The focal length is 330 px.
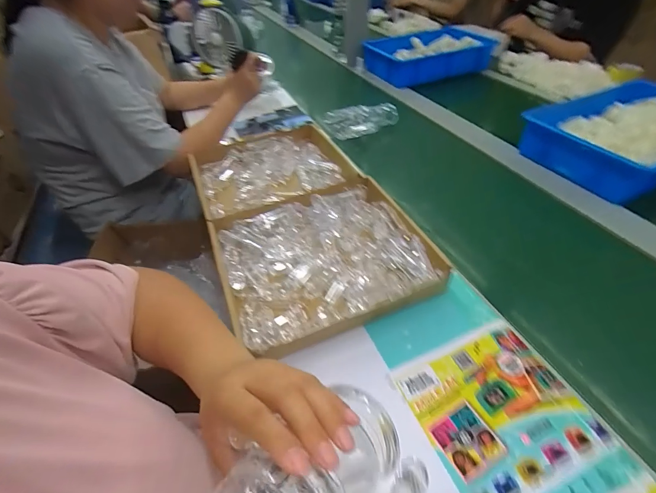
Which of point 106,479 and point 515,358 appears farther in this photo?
point 515,358

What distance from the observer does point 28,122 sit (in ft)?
2.280

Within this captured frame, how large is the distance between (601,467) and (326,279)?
1.237 ft

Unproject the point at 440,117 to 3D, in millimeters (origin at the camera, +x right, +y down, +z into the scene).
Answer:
(334, -385, 990)

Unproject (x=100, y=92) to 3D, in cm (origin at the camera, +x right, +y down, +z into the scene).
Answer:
(-43.1, -29.2, 63.0)

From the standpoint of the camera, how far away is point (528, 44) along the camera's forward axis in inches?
50.48

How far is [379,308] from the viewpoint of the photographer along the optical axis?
0.449m

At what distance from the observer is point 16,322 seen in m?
0.231

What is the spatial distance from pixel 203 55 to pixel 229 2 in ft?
0.966

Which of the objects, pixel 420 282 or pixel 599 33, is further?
pixel 599 33

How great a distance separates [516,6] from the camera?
1.511m

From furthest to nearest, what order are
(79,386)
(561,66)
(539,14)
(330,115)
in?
(539,14), (561,66), (330,115), (79,386)

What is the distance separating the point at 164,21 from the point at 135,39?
0.332 metres

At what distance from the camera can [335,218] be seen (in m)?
0.597

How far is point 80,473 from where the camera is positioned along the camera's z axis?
0.682 feet

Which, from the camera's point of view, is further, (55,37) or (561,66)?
(561,66)

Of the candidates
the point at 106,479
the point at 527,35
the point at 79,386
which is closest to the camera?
the point at 106,479

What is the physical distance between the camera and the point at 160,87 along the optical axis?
0.982m

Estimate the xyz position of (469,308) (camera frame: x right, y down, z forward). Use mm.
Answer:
(205, 90, 482)

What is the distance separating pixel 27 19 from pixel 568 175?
3.705 feet

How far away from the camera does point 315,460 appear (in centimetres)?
19.0

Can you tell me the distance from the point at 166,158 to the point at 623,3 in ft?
5.019

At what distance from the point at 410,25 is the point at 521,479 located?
192.6 centimetres
